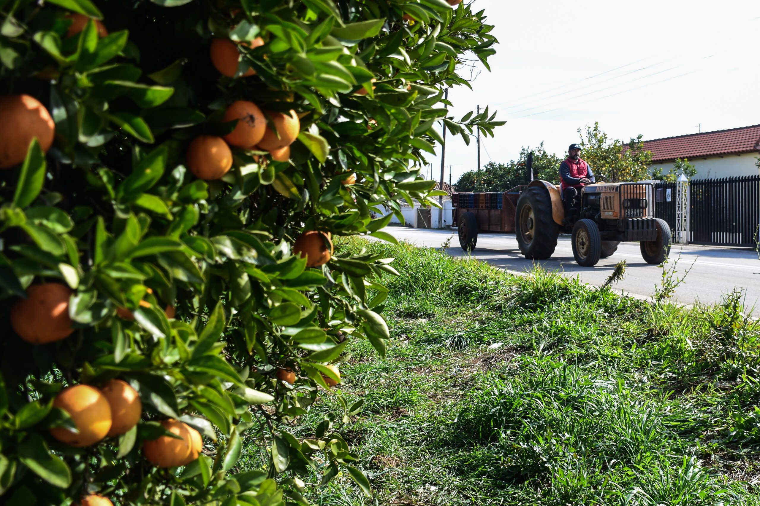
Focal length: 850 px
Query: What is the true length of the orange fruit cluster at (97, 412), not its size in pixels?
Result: 119 mm
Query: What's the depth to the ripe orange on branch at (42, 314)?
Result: 1059 mm
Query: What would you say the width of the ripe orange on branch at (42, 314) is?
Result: 75 mm
